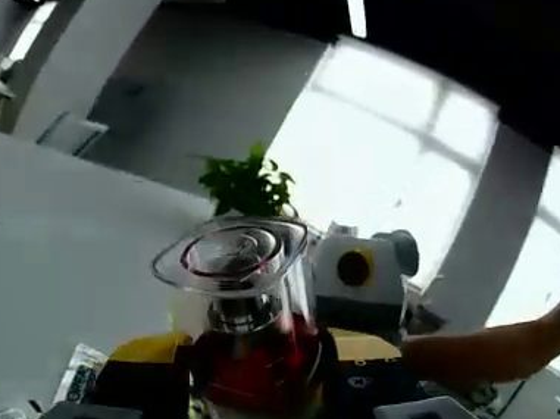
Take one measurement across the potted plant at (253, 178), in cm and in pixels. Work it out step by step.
True size ~ 35.5 cm
Edges: (199, 178), (291, 178)
Apparent size = 291 - 199 = 92 px
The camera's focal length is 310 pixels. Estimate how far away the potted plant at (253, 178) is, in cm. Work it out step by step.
Distance from the camera = focal length * true size / apparent size = 310 * 35.5 / 92 = 119.6 cm
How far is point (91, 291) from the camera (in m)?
0.382
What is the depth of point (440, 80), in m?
2.170
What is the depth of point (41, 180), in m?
0.647
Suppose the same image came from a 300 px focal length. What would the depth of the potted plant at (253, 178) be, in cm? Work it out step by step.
Distance from the camera = focal length * true size / apparent size = 300 * 35.5 / 92 = 115.8 cm
